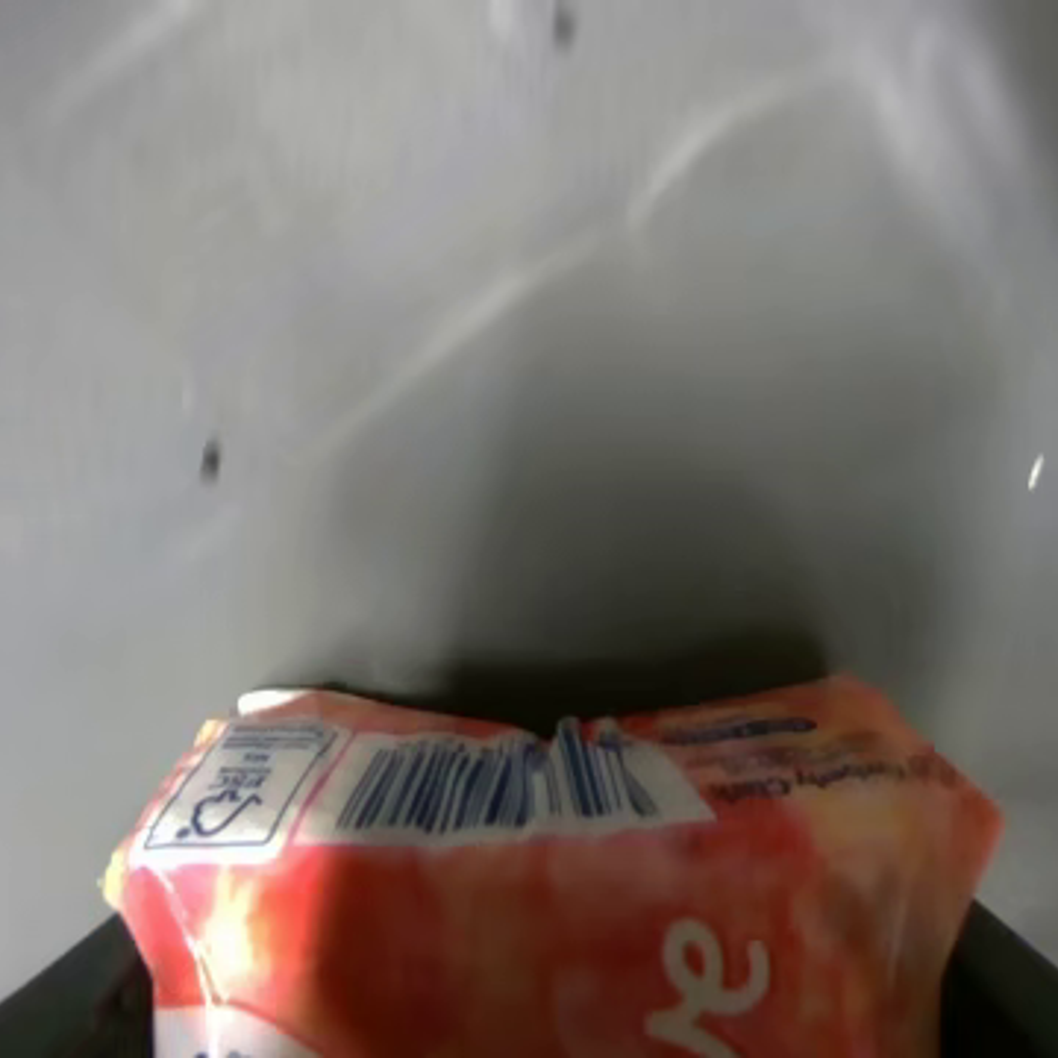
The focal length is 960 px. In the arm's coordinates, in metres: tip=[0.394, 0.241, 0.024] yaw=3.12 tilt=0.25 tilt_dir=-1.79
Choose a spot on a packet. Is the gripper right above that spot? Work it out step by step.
Packet: at (412, 883)
Spot straight below the gripper: (548, 841)
Gap right in the image ≈ -0.010 m
Gap up in the image ≈ 0.018 m, after correcting for the viewing angle (in raw pixels, the point is below the landing spot)
Image right, in the arm's axes = (cos(yaw), sin(yaw)) = (cos(3.12), sin(3.12)) = (-1.000, 0.022)
Image up, in the arm's axes = (-sin(yaw), cos(yaw)) = (-0.022, -1.000)
Move = gap right · image right + gap up · image up = -0.010 · (-1.000, 0.022) + 0.018 · (-0.022, -1.000) = (0.010, -0.018) m
Target = tip + move = (0.394, 0.241) + (0.010, -0.018) = (0.404, 0.223) m
Distance to move = √(0.010² + (-0.018)²) = 0.021 m
Lined up (within 0.02 m)? 0.021 ≥ 0.02, so no
